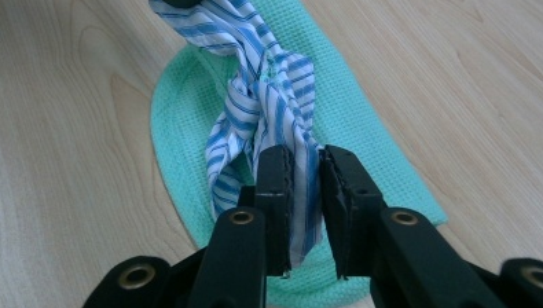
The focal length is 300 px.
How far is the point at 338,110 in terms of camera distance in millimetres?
168

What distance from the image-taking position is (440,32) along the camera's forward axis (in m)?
0.232

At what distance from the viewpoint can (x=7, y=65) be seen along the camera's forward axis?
0.563 feet

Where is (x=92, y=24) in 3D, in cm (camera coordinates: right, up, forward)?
(-11.4, 8.3, 19.2)

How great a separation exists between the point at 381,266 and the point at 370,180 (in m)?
0.021

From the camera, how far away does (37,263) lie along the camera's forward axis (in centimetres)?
13.3

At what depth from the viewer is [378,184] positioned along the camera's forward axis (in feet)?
0.506

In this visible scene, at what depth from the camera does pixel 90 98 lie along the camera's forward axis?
0.556 feet

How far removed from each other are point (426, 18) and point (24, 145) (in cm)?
28.5

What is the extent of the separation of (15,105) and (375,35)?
9.14 inches

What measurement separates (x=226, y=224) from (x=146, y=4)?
0.197 meters

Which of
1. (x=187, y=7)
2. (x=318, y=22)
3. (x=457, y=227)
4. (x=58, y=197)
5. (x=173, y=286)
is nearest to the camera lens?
(x=173, y=286)

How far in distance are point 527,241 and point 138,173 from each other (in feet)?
0.721

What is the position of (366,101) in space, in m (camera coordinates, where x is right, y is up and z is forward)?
(0.056, 0.031, 0.174)

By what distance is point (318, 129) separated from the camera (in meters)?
0.162

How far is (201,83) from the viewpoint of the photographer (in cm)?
18.0

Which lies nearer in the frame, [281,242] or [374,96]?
[281,242]

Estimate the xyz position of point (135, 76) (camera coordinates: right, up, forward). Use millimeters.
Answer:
(-81, 46, 179)

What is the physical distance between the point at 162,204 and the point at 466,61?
0.236m

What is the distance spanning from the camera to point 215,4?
10.9 centimetres

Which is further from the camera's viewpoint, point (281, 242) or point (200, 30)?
point (200, 30)

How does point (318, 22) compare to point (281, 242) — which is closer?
point (281, 242)

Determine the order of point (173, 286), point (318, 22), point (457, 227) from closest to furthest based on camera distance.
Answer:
point (173, 286) → point (457, 227) → point (318, 22)
